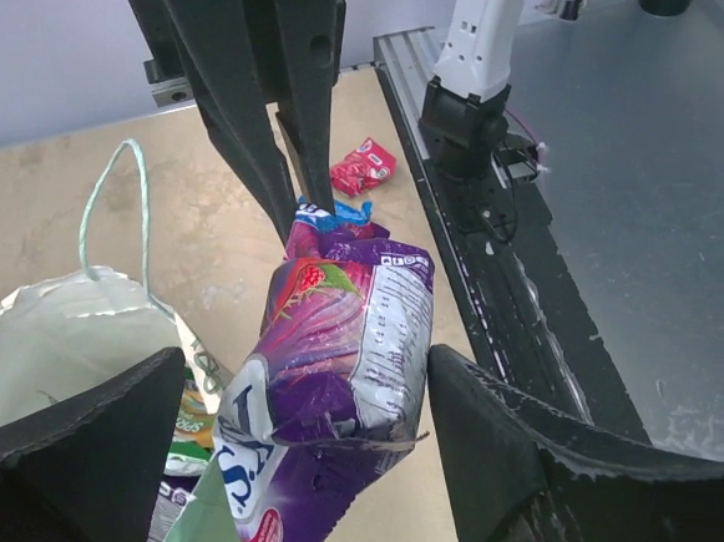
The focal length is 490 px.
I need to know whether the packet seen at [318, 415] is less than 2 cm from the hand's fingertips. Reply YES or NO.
NO
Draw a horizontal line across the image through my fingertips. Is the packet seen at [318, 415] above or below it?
below
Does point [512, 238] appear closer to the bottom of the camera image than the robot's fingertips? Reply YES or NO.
NO
